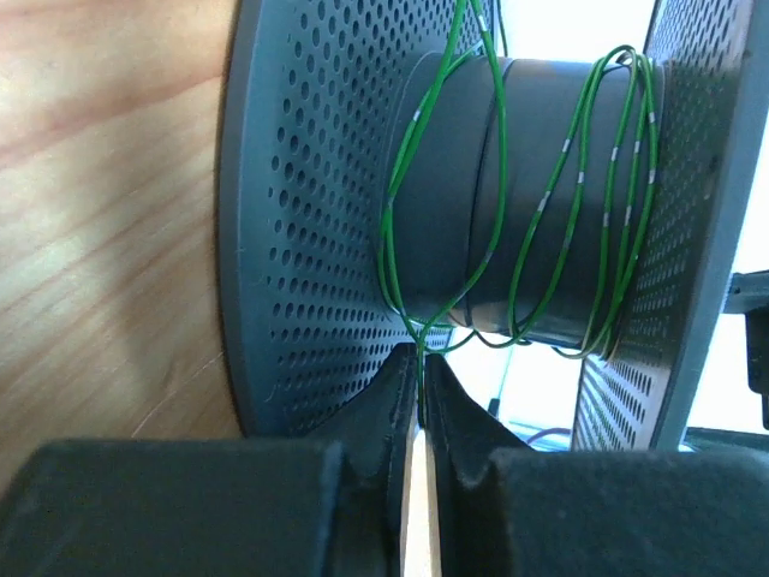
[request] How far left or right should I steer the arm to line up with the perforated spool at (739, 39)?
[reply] Right by 4.1 cm.
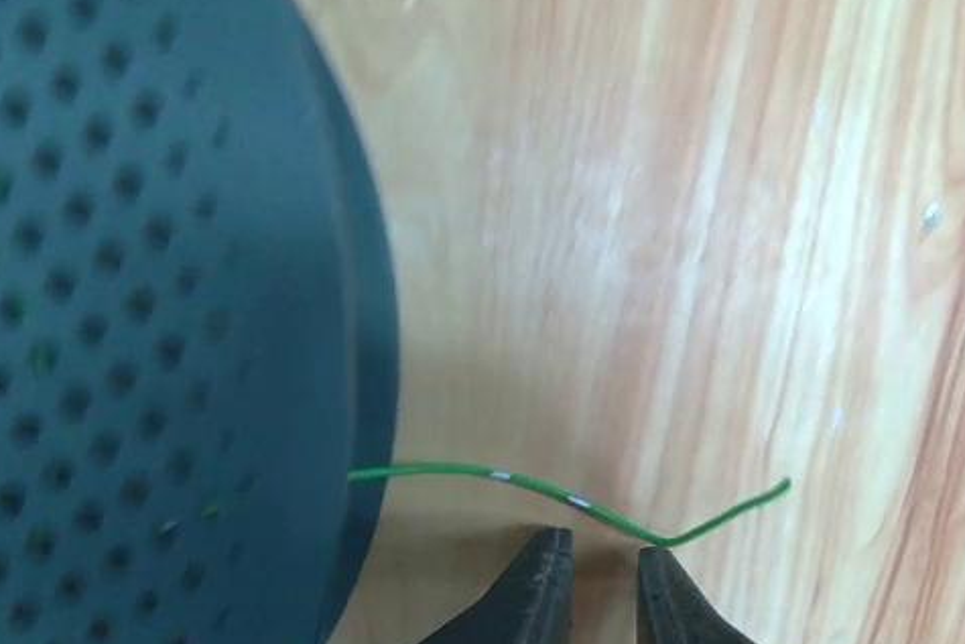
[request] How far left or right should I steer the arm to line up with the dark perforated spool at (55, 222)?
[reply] Left by 8.3 cm.
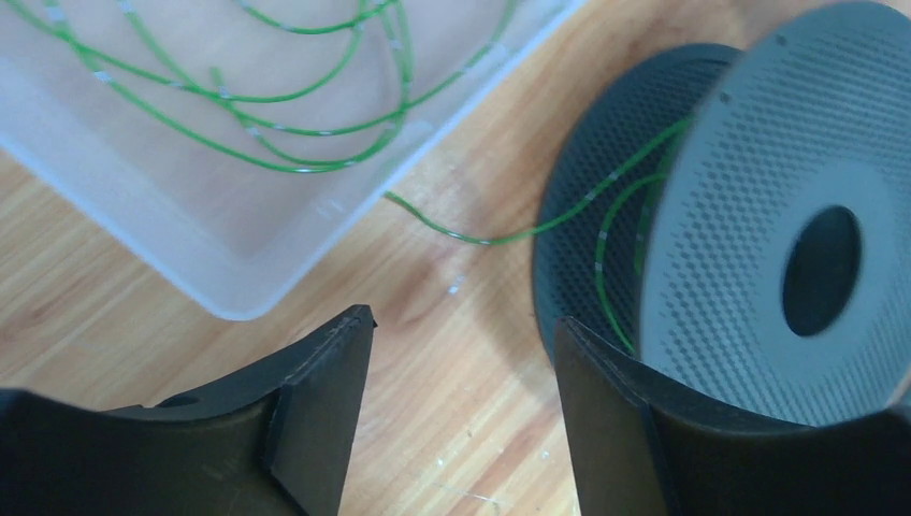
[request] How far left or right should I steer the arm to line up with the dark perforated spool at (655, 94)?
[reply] Right by 8.7 cm.
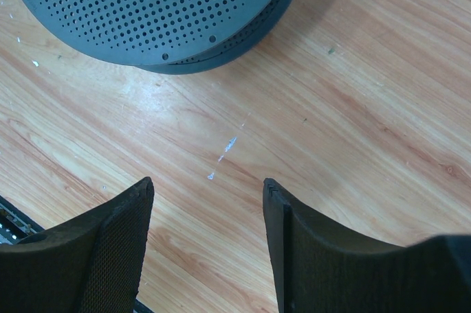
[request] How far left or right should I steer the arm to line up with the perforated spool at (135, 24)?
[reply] Left by 4.5 cm.
